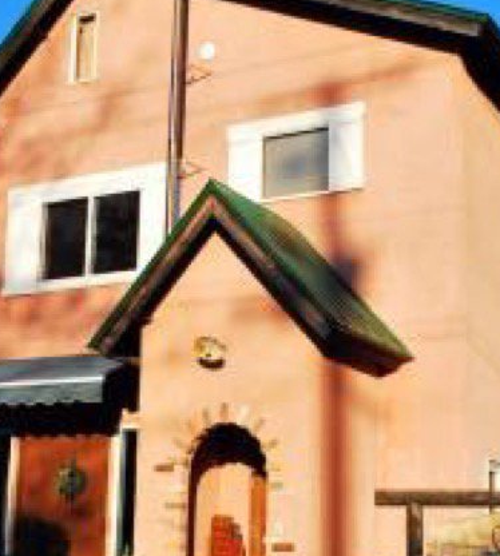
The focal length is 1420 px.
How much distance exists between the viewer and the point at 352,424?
1596cm

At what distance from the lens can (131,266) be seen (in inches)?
782

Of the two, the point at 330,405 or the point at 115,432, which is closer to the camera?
the point at 330,405

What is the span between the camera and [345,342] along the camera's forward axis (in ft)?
51.7

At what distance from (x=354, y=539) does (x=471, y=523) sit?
141 cm

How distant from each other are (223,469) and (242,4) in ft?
21.3

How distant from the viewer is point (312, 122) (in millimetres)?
18562

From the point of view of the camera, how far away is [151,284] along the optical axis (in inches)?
659

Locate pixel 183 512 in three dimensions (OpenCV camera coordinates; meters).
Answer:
(-0.75, 2.66, 16.23)

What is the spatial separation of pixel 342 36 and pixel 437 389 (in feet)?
16.0

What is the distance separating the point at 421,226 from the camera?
1744cm

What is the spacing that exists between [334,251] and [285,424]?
317 cm

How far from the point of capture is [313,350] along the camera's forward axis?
51.3ft

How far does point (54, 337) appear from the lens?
20.3m

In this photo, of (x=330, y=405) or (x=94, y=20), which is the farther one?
(x=94, y=20)

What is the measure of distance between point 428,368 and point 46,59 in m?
8.23

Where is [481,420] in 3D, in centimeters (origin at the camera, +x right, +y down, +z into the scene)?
(282, 173, 1745)

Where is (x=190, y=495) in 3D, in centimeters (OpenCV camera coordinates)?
(-70, 253, 1667)

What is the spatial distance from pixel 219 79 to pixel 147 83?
127cm

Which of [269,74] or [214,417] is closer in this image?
[214,417]

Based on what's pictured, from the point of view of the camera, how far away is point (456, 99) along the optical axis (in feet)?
57.5
